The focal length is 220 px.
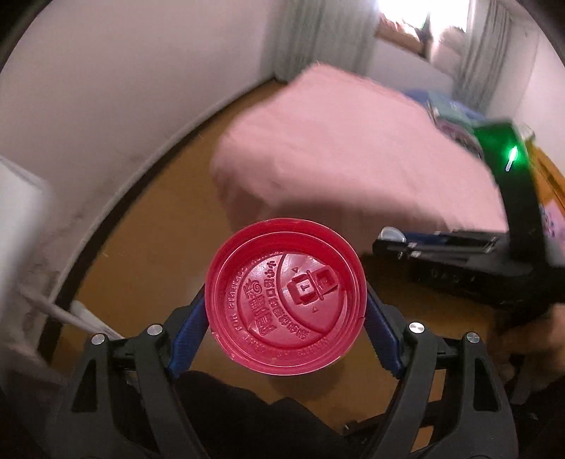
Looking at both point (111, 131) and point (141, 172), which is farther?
point (141, 172)

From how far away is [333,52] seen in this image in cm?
177.6

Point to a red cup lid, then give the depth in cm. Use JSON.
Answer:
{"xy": [285, 296], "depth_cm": 11.4}

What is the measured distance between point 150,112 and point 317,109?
725mm

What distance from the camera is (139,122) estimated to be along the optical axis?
683 millimetres

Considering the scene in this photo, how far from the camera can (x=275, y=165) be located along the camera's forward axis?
1.586ft

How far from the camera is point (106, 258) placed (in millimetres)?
638

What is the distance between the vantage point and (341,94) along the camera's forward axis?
1050 mm

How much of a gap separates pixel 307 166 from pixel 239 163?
0.161 meters

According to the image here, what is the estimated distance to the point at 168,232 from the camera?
773 mm

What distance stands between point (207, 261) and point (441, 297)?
1040 mm

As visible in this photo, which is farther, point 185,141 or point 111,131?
point 185,141

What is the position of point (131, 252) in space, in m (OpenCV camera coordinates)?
(-0.585, 0.086, 0.685)

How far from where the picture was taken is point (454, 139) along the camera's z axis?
1207 millimetres

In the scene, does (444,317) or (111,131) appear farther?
(444,317)

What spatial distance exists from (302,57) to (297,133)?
2.079 metres

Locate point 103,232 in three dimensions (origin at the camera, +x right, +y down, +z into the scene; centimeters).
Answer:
(-74.0, 1.1, 66.4)

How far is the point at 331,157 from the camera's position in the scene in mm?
561
